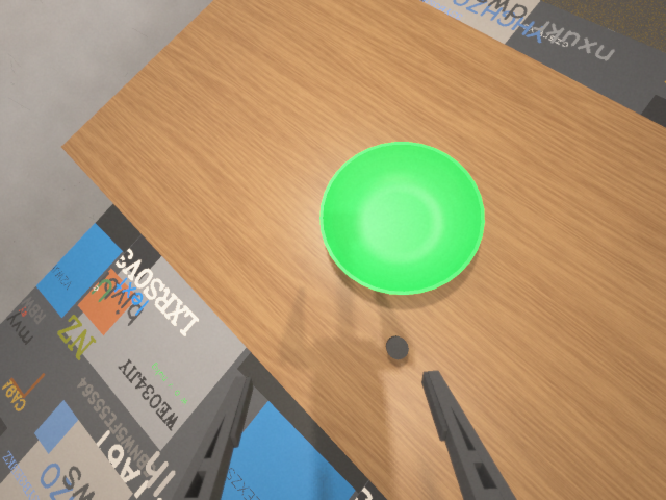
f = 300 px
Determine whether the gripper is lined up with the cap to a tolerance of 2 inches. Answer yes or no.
no
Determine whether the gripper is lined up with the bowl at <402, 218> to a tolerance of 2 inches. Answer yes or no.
no
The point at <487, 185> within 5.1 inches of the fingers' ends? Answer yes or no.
no
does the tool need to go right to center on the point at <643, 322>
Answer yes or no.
yes
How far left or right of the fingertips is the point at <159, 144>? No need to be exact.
8 inches to the left
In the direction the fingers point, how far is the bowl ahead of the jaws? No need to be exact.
approximately 8 inches
